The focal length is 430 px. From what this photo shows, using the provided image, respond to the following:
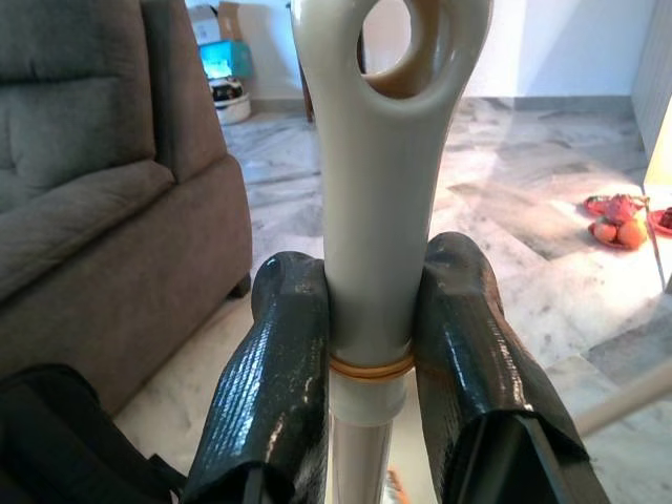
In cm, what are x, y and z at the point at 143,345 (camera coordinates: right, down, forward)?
(-42.6, 21.0, 93.2)

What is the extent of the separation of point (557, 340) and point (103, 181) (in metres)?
1.068

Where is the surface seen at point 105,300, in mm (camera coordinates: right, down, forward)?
(-458, 101, 840)

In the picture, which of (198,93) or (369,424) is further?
(198,93)

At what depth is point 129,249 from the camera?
862 millimetres

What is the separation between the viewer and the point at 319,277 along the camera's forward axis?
8.8 centimetres

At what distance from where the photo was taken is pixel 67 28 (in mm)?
802

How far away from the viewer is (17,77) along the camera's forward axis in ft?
2.897

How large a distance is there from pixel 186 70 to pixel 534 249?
1.098m

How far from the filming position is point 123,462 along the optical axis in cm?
76.8

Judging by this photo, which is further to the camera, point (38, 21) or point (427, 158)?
point (38, 21)

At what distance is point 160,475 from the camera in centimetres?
80.8

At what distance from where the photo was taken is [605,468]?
78.7 centimetres

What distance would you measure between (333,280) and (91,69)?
949 millimetres

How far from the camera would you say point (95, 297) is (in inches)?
32.52

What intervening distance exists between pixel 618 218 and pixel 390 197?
4.779ft

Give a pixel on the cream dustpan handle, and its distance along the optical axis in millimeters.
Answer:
[383,159], 67 millimeters

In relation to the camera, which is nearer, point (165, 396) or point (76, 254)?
point (76, 254)
